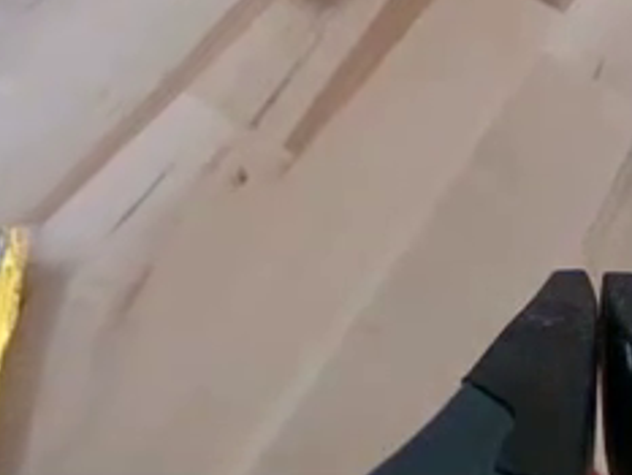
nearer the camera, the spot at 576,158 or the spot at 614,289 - The spot at 614,289
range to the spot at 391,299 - 10.2 inches
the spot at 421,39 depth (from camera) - 12.2 inches
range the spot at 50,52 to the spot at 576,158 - 6.8 inches
